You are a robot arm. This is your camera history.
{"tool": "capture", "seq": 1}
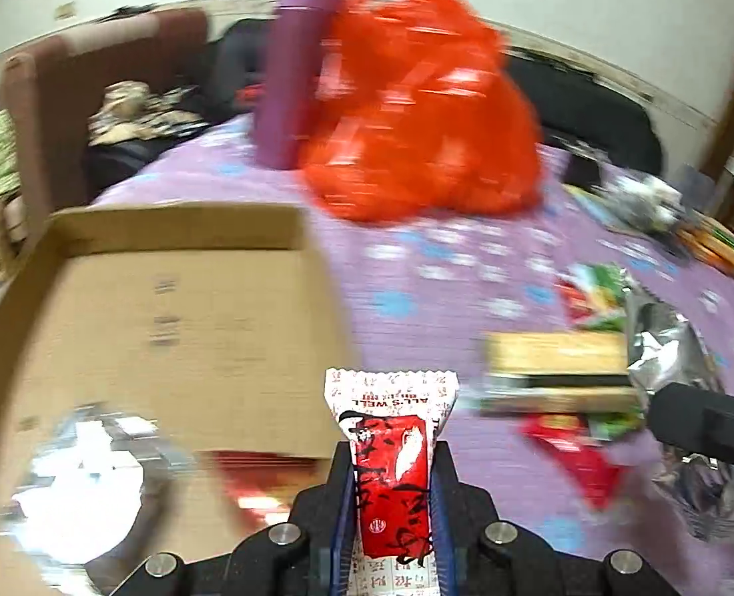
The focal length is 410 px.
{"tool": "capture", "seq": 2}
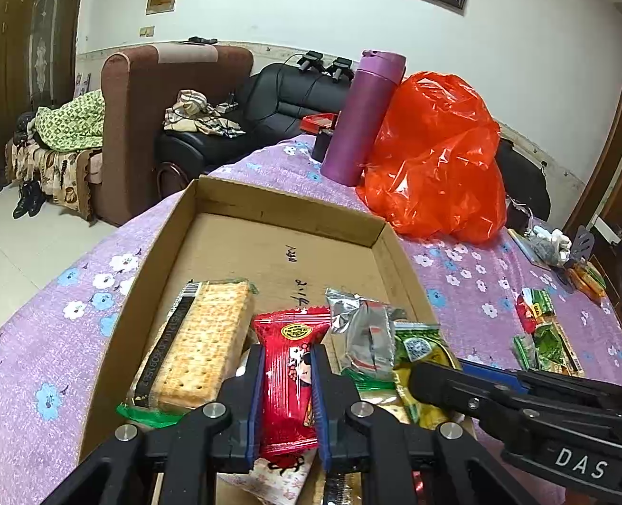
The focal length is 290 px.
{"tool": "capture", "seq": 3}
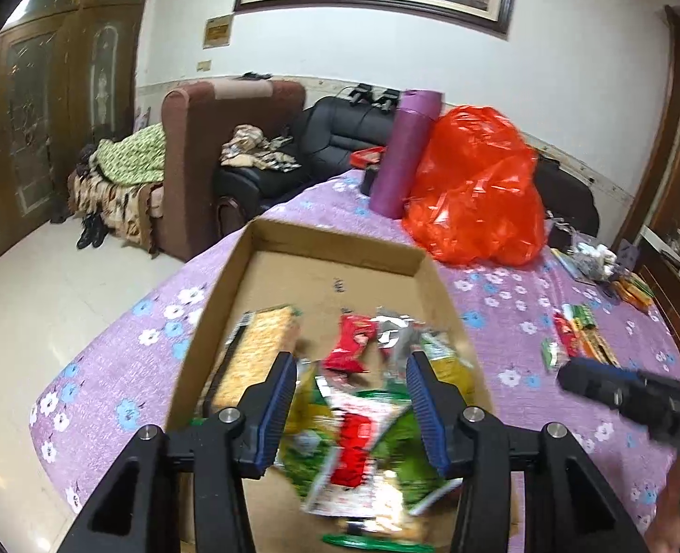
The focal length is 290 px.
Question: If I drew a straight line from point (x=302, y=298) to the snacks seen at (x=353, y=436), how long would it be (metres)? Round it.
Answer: 0.16 m

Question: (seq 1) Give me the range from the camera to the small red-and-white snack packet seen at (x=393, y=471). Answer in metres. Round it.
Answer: 0.10 m

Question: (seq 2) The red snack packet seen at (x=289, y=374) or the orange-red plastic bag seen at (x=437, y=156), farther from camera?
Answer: The orange-red plastic bag

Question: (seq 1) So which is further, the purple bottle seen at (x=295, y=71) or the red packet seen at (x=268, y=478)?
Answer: The purple bottle

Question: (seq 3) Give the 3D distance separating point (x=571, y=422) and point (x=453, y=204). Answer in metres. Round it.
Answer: 0.31 m

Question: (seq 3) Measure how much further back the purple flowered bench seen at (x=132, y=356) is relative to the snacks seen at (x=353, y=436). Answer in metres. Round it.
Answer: 0.05 m

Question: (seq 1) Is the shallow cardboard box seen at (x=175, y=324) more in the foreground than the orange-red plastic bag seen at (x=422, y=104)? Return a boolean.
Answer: True

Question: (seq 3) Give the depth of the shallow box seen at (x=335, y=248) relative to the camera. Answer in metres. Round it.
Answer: 0.32 m

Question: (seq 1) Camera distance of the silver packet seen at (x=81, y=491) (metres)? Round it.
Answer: 0.12 m

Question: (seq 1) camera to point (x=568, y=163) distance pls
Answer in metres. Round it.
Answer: 0.53 m

